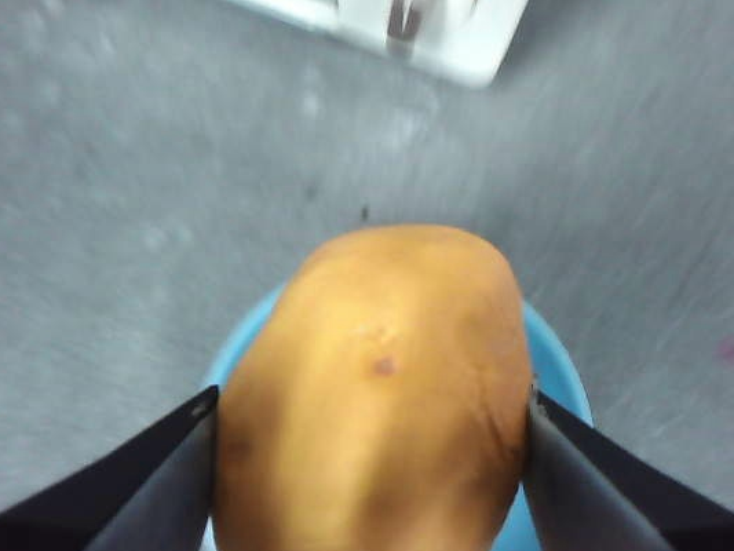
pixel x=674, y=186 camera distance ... 26 centimetres
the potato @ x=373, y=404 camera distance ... 10 centimetres
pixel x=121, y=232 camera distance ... 26 centimetres
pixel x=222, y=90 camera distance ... 27 centimetres
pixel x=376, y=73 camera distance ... 27 centimetres
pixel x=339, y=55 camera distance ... 28 centimetres
